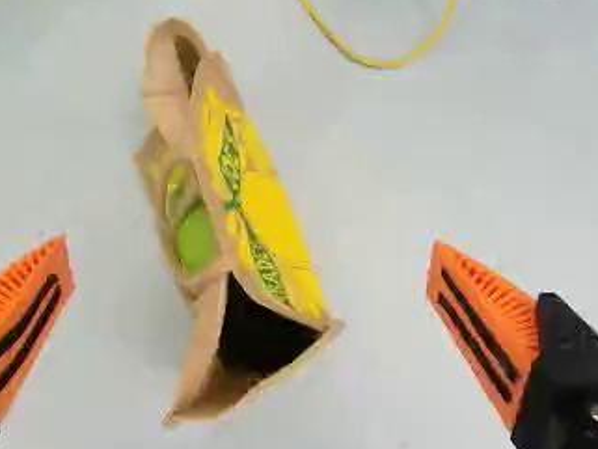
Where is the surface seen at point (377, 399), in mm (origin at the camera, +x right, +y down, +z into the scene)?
(125, 285, 804)

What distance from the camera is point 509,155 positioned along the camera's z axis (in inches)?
33.79

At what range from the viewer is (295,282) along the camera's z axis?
2.049 feet

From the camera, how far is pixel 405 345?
0.817 meters

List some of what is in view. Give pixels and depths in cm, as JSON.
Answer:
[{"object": "bag", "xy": [280, 241], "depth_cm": 65.3}, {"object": "floor", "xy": [533, 159], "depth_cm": 86.2}]

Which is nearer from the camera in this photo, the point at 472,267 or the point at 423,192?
the point at 472,267

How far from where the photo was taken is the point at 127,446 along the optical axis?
76.0 centimetres

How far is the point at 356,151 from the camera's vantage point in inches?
32.77

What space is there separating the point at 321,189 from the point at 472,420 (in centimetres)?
45.1

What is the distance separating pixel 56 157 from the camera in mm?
776

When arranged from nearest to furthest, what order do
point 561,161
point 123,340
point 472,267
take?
1. point 472,267
2. point 123,340
3. point 561,161

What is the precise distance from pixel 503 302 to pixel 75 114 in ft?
2.725

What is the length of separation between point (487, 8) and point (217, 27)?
53.6cm

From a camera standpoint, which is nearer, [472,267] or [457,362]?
[472,267]

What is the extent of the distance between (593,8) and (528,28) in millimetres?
142

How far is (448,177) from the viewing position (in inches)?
33.29

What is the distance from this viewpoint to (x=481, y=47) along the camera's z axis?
2.839ft

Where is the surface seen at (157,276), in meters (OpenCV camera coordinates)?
(-0.251, 0.092, 0.782)
